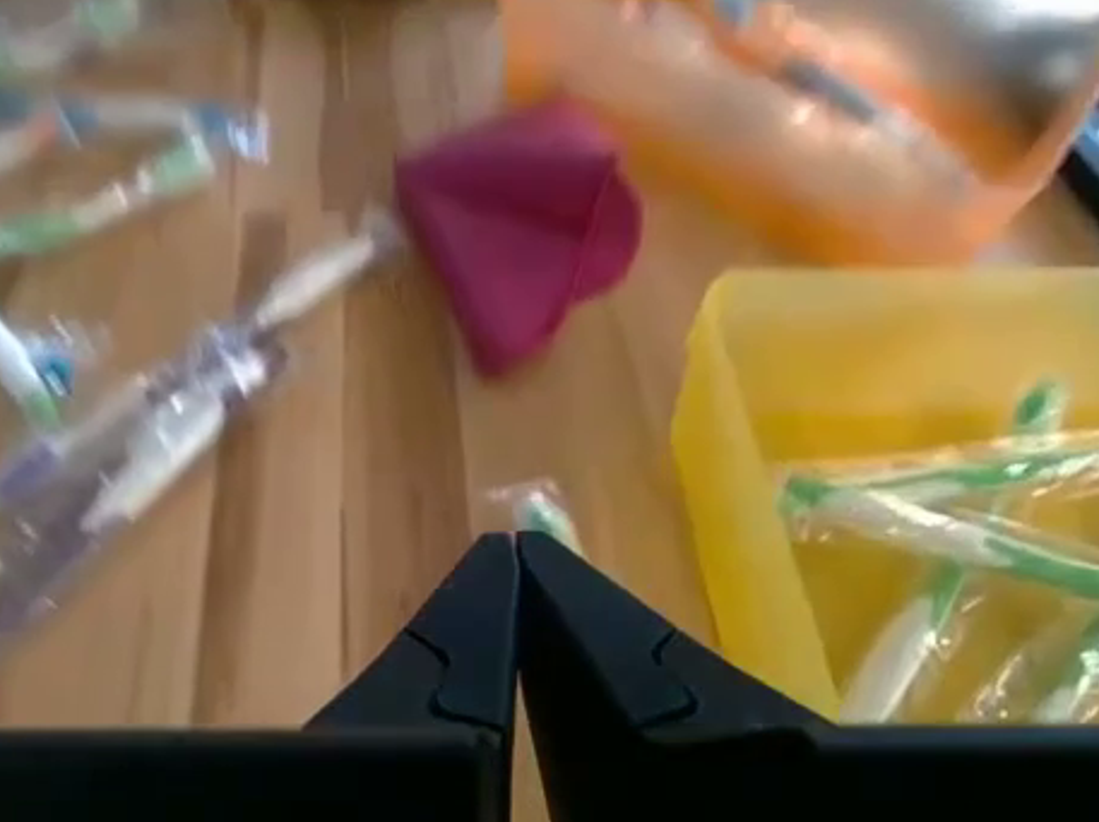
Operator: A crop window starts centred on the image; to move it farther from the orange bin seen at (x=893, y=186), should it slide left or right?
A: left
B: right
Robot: A
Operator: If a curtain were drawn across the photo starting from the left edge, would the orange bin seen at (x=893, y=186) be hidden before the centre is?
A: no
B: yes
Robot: A
